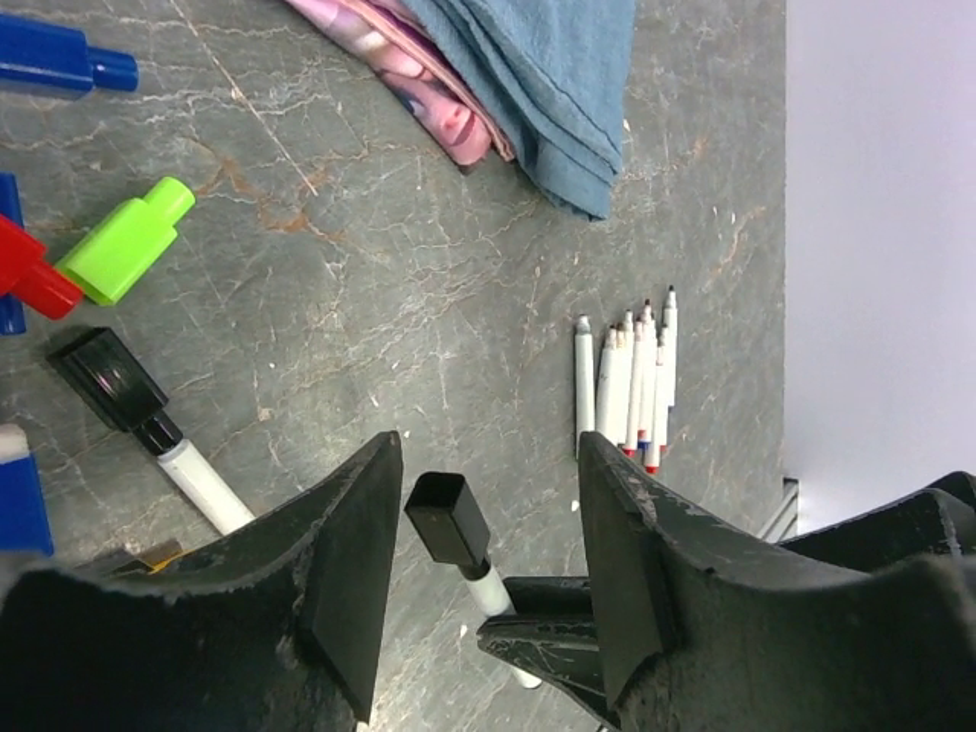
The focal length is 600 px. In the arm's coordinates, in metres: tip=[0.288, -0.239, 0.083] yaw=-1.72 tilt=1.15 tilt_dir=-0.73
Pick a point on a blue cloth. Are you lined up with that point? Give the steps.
Blue cloth: pixel (543, 61)
Spot straight below the gripper: (316, 423)
Offset right in the picture ~ 0.067 m
Offset up in the picture ~ 0.130 m
Picture right, in the arm's axes = (cos(yaw), sin(yaw)) = (cos(-1.72), sin(-1.72)) = (-0.149, -0.989)
Picture up, in the arm's axes = (-sin(yaw), cos(yaw)) = (0.989, -0.149)
Move = offset right * picture right + offset up * picture up = 0.067 * (-0.149, -0.989) + 0.130 * (0.989, -0.149) = (0.119, -0.086) m
New position = tip + move = (0.288, -0.239) + (0.119, -0.086) = (0.407, -0.325) m
Distance to move = sqrt(0.119**2 + (-0.086)**2) = 0.147 m
Lined up (within 0.02 m)? 0.147 >= 0.02, so no
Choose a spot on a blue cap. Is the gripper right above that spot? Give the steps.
Blue cap: pixel (11, 311)
Spot straight below the gripper: (316, 423)
Offset right in the picture ~ -0.082 m
Offset up in the picture ~ 0.032 m
Picture right, in the arm's axes = (cos(yaw), sin(yaw)) = (cos(-1.72), sin(-1.72)) = (-0.149, -0.989)
Picture up, in the arm's axes = (-sin(yaw), cos(yaw)) = (0.989, -0.149)
Move = offset right * picture right + offset up * picture up = -0.082 * (-0.149, -0.989) + 0.032 * (0.989, -0.149) = (0.044, 0.076) m
New position = tip + move = (0.288, -0.239) + (0.044, 0.076) = (0.332, -0.163) m
Distance to move = sqrt(0.044**2 + 0.076**2) = 0.088 m
Lined up (within 0.02 m)? 0.088 >= 0.02, so no
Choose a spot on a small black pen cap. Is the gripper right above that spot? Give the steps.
Small black pen cap: pixel (443, 510)
Spot straight below the gripper: (316, 423)
Offset right in the picture ~ -0.016 m, after correcting for the viewing angle (in raw pixels, the point is right of the landing spot)
Offset up in the picture ~ -0.014 m
Picture right, in the arm's axes = (cos(yaw), sin(yaw)) = (cos(-1.72), sin(-1.72)) = (-0.149, -0.989)
Picture up, in the arm's axes = (-sin(yaw), cos(yaw)) = (0.989, -0.149)
Move = offset right * picture right + offset up * picture up = -0.016 * (-0.149, -0.989) + (-0.014) * (0.989, -0.149) = (-0.011, 0.018) m
New position = tip + move = (0.288, -0.239) + (-0.011, 0.018) = (0.277, -0.221) m
Distance to move = sqrt((-0.011)**2 + 0.018**2) = 0.021 m
Lined up (within 0.02 m)? 0.021 >= 0.02, so no
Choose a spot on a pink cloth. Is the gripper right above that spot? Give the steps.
Pink cloth: pixel (377, 31)
Spot straight below the gripper: (316, 423)
Offset right in the picture ~ 0.011 m
Offset up in the picture ~ 0.127 m
Picture right, in the arm's axes = (cos(yaw), sin(yaw)) = (cos(-1.72), sin(-1.72)) = (-0.149, -0.989)
Picture up, in the arm's axes = (-sin(yaw), cos(yaw)) = (0.989, -0.149)
Move = offset right * picture right + offset up * picture up = 0.011 * (-0.149, -0.989) + 0.127 * (0.989, -0.149) = (0.124, -0.030) m
New position = tip + move = (0.288, -0.239) + (0.124, -0.030) = (0.412, -0.269) m
Distance to move = sqrt(0.124**2 + (-0.030)**2) = 0.128 m
Lined up (within 0.02 m)? 0.128 >= 0.02, so no
